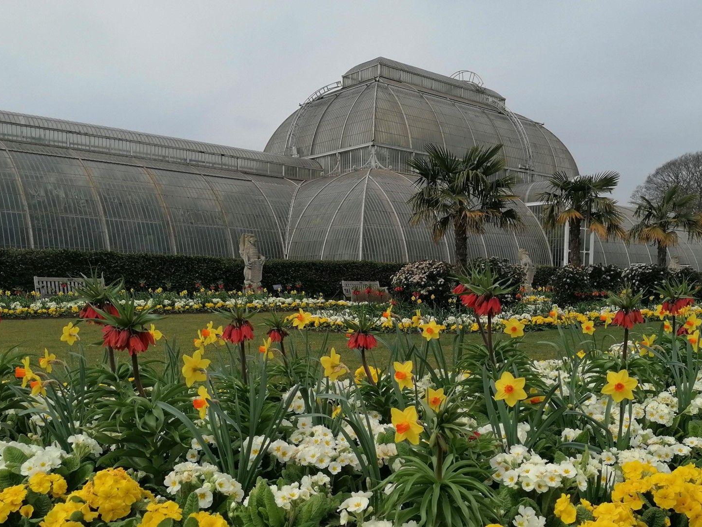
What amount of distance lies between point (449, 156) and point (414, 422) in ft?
51.6

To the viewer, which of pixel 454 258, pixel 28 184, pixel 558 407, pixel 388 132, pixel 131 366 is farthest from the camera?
pixel 388 132

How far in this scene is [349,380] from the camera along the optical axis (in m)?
3.82

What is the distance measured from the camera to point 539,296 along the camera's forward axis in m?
18.4

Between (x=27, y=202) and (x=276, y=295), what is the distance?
10.3 meters

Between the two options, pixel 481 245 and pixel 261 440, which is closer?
pixel 261 440

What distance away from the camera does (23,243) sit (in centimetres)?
2047

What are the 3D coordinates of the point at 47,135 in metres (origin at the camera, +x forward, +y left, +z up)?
(25.90, 13.37, 5.65)

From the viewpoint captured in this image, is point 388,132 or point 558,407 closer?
point 558,407

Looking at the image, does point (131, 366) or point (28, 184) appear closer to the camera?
point (131, 366)

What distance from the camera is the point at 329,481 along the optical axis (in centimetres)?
237

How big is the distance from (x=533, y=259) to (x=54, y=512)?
2848 centimetres

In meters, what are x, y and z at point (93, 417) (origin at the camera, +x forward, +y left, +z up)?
(2.85, 1.26, -0.75)

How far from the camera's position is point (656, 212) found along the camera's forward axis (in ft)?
79.4

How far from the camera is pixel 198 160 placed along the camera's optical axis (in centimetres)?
2981

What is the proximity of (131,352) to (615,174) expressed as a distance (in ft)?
72.0

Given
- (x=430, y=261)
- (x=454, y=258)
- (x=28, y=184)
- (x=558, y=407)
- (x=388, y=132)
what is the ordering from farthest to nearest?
(x=388, y=132) > (x=454, y=258) > (x=28, y=184) > (x=430, y=261) > (x=558, y=407)

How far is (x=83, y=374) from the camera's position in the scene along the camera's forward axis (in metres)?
2.85

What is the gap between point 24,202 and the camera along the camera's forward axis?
21192 mm

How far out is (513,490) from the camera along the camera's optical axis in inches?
86.7

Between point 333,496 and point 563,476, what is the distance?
0.91 m

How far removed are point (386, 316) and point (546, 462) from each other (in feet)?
6.77

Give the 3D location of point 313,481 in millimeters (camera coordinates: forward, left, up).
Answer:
(2252, 145, -856)
